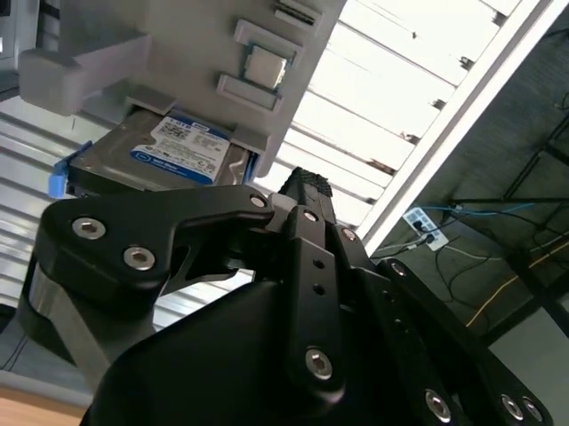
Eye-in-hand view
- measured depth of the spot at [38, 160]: 37.7cm
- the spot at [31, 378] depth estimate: 142.3cm
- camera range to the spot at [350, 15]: 29.7cm
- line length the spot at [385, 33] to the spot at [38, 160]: 37.4cm
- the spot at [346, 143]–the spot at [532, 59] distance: 108.7cm
